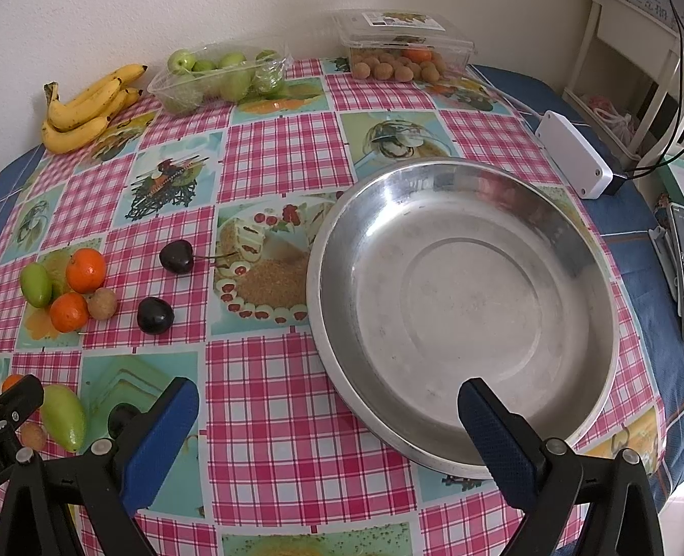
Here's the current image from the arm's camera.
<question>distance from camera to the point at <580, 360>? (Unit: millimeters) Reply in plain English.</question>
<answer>From the lens, the point at <580, 360> is about 179 mm away.</answer>
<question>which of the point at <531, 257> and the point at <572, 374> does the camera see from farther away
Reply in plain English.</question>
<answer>Comparing the point at <531, 257> with the point at <572, 374>, the object at greater depth is the point at <531, 257>.</answer>
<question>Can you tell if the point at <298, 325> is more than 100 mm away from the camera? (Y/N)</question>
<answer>Y</answer>
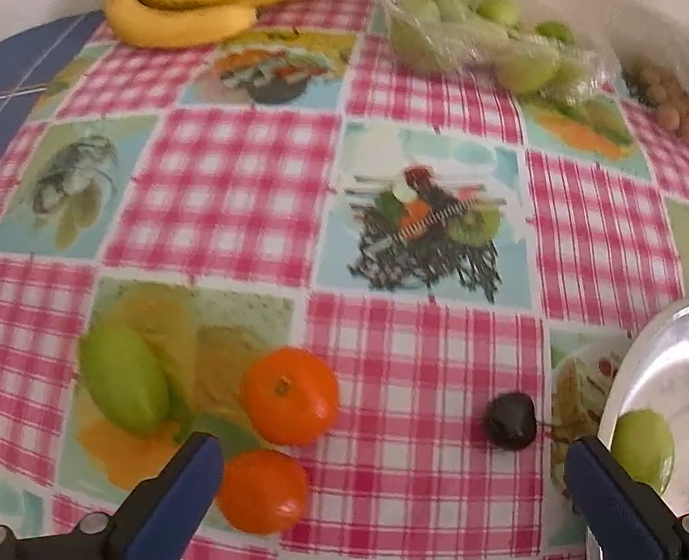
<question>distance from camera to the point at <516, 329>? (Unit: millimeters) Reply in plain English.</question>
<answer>From the lens, the point at <516, 329> is about 196 mm away.</answer>
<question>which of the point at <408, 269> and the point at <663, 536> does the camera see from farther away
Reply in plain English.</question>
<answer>Comparing the point at <408, 269> with the point at <663, 536>, the object at greater depth is the point at <408, 269>.</answer>
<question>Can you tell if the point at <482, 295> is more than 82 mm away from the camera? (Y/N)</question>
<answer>Y</answer>
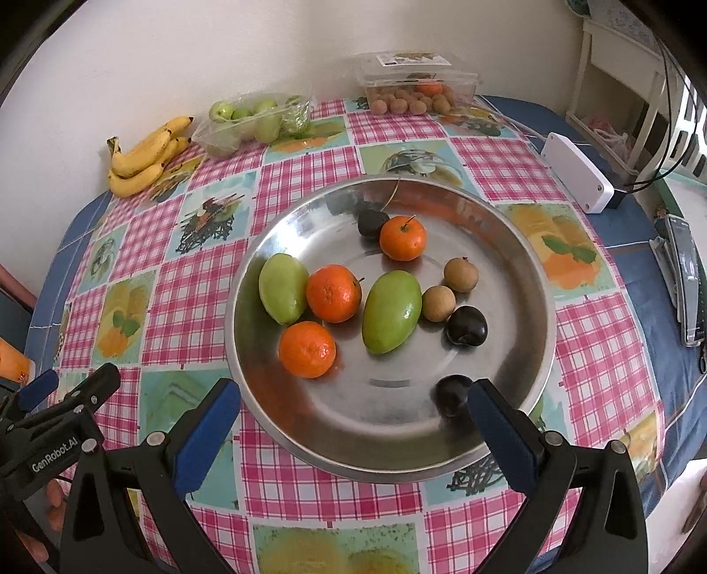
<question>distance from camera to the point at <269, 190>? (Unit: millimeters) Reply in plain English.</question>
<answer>From the lens, the point at <269, 190> is about 282 mm away.</answer>
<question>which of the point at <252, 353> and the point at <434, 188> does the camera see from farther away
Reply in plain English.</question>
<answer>Comparing the point at <252, 353> with the point at <434, 188>, the object at greater depth is the point at <434, 188>.</answer>
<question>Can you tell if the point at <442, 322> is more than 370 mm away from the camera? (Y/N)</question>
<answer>N</answer>
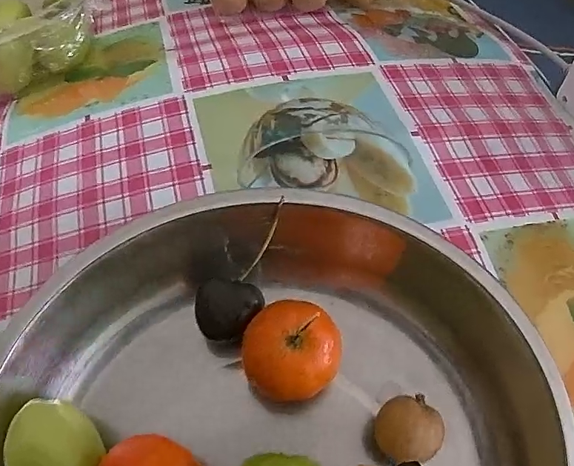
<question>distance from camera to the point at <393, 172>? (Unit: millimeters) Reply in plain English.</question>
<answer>From the lens, the point at <393, 172> is about 234 mm away.</answer>
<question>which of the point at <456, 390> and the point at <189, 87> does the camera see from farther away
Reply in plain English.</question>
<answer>Comparing the point at <456, 390> with the point at <189, 87>, the object at greater depth is the point at <189, 87>.</answer>
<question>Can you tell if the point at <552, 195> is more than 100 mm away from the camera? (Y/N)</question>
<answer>Y</answer>
